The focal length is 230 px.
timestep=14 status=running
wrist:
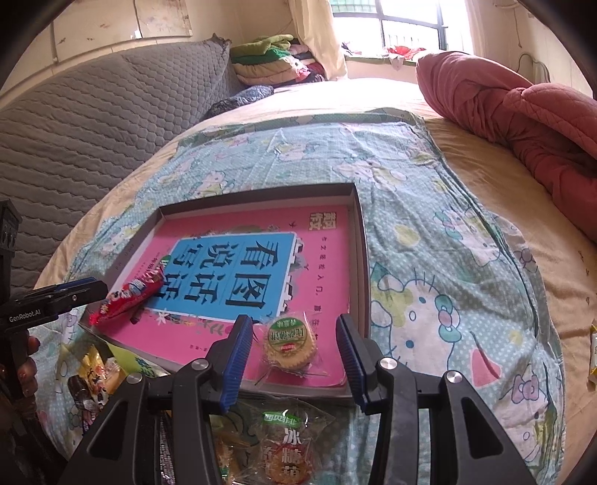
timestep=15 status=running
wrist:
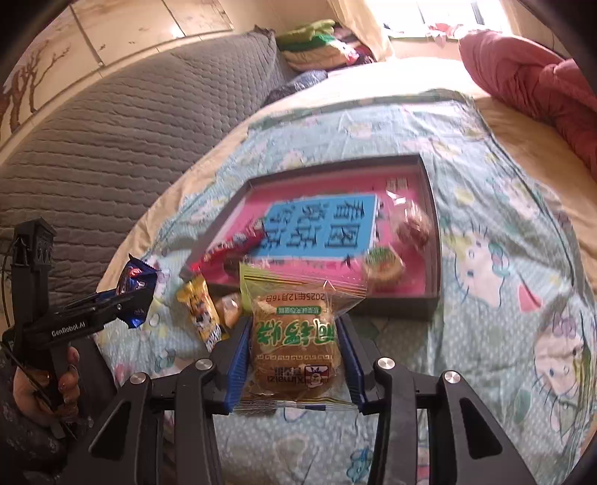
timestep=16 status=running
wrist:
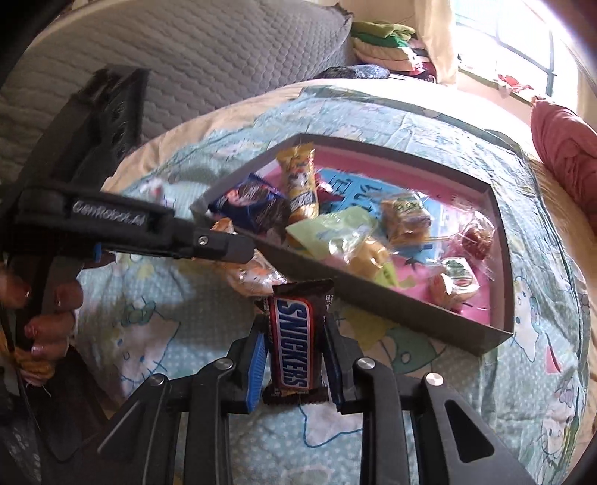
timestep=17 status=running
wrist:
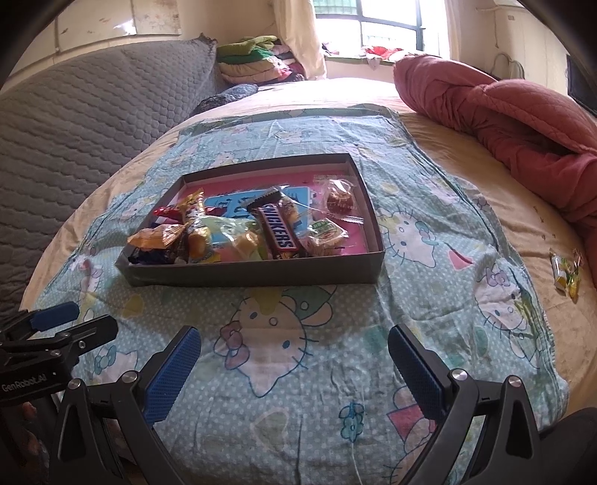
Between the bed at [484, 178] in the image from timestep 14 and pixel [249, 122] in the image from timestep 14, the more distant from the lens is pixel [249, 122] in the image from timestep 14.
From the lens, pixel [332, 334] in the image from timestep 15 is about 10.1 centimeters away.
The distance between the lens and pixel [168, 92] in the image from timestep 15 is 61.5 centimeters.
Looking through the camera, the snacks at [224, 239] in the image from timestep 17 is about 21.1 centimeters away.
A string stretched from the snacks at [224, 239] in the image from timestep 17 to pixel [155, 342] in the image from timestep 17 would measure 12.4 centimeters.
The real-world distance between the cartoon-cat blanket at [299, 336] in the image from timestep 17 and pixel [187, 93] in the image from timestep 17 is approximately 136.6 centimeters.
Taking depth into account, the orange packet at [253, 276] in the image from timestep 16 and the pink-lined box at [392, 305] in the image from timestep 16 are 9.2 centimeters apart.
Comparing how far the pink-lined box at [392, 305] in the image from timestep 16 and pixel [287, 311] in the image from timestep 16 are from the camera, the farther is the pink-lined box at [392, 305] in the image from timestep 16.
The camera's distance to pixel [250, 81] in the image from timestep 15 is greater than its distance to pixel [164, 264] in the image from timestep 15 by 61.2 centimeters.
